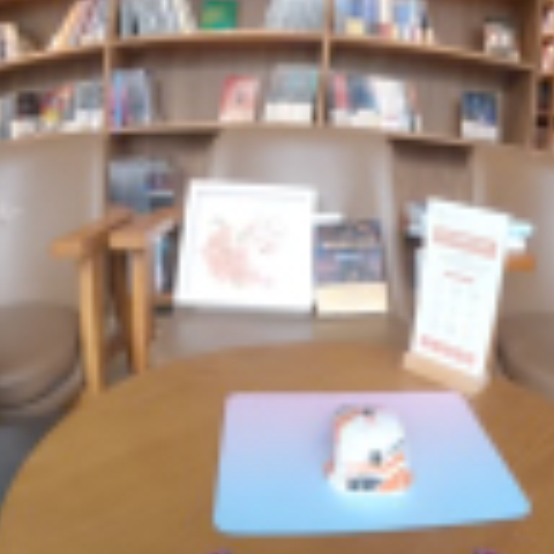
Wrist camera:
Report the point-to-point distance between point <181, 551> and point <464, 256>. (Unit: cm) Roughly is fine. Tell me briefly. 42 centimeters
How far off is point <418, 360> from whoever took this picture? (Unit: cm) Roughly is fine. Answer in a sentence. Its depth is about 60 centimeters.
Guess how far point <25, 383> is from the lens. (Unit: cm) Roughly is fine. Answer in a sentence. I'd estimate 79 centimeters.
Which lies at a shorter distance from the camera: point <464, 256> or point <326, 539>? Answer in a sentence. It's point <326, 539>.
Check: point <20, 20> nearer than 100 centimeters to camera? No.
